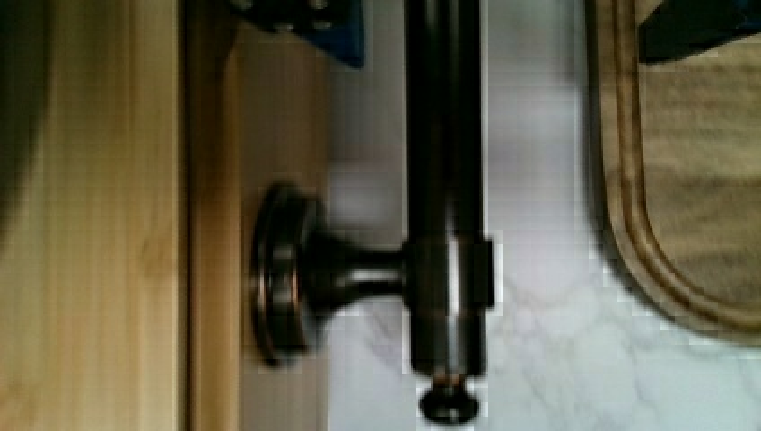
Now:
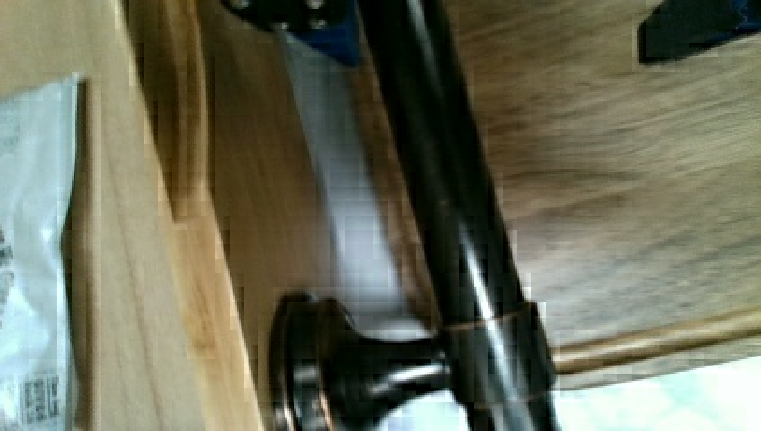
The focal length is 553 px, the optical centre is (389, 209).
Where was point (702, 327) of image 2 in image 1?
out of view
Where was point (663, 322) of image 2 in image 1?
out of view
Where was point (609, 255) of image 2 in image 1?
out of view
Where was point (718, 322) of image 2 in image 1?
out of view
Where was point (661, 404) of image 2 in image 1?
out of view
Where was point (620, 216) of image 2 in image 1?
out of view
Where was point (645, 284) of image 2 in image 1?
out of view
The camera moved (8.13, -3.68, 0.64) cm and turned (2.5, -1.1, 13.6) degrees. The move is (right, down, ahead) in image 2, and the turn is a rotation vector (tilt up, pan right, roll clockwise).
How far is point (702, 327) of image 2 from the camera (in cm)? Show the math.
In image 1: out of view, so can't triangulate
Depth by eye ≈ 19.1 cm
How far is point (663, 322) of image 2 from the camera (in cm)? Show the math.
In image 1: out of view, so can't triangulate
Depth by eye ≈ 19.3 cm
